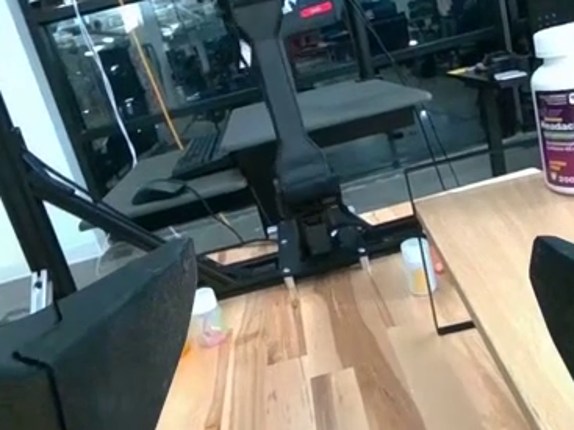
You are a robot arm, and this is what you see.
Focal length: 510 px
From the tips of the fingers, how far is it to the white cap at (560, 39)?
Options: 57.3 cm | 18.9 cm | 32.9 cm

32.9 cm

